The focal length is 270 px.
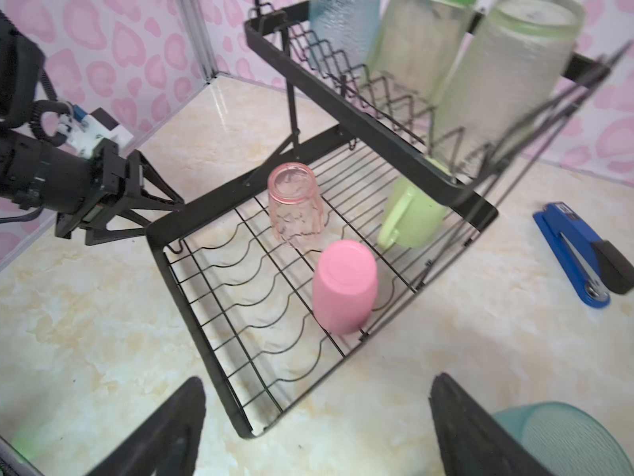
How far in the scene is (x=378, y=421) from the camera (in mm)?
305

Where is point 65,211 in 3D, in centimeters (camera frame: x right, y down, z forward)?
(-25.5, -2.5, 26.8)

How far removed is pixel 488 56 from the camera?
17.7 centimetres

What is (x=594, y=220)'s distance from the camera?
17.32 inches

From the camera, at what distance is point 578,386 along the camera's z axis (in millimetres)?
320

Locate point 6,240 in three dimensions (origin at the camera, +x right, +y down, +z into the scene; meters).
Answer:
(-0.555, 0.004, 0.472)

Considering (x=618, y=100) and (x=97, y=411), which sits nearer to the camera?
(x=97, y=411)

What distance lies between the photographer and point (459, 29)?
0.656ft

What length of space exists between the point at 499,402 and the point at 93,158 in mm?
525

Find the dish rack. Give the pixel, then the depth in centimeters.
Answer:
(226, 196), 41.3 centimeters

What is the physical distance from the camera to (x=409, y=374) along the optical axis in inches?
12.97

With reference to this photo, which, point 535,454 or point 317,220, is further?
point 317,220

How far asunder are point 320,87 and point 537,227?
0.43 m

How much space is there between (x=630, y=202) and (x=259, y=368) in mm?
657

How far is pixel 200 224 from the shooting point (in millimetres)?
417

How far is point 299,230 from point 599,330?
0.42 metres

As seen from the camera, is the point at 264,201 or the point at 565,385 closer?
the point at 565,385

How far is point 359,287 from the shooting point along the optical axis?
254 millimetres
